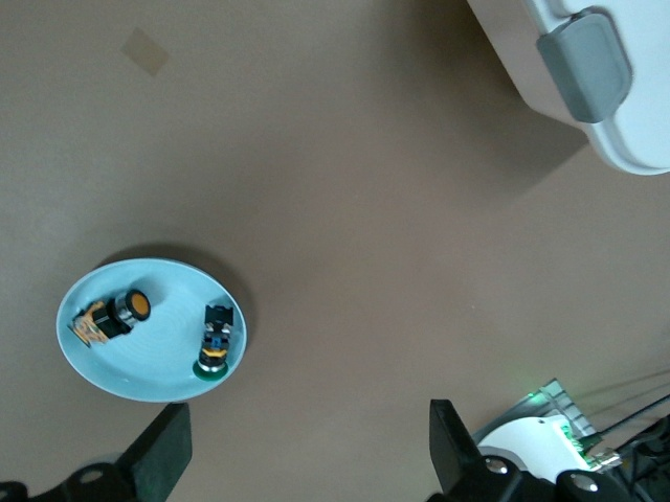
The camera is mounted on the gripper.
If I'm looking through this camera, how far away is point column 455, row 347 (cm)? Digits only. 52.8
If I'm looking through this camera, how far away is point column 371, row 199 (cm)? Digits only. 41.5
If I'm looking through this camera, how far away is point column 101, row 249 (cm)? Digits only. 39.2
If I'm looking through this camera, how far away is point column 209, row 447 (cm)? Digits only. 53.4
If I'm looking through this camera, how far away is point column 576, row 475 (cm)? Digits only. 9.8
If I'm looking through this camera, how far away is point column 247, row 392 (cm)? Digits only. 50.3
Where along the depth axis is point column 2, row 231, counting from the camera (cm)? Digits only. 36.9
How far is it from point column 371, row 199 over to point column 455, row 347 (cm)? Digits only. 24.2
